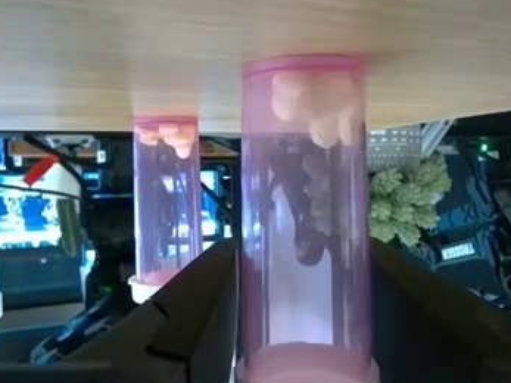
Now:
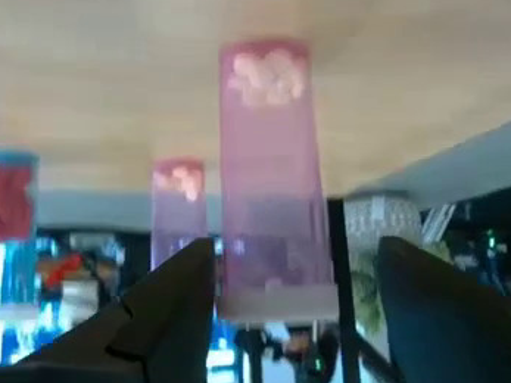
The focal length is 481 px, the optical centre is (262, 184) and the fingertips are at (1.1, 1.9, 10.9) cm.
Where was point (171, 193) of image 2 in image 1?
[156, 149]
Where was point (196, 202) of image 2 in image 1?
[188, 159]
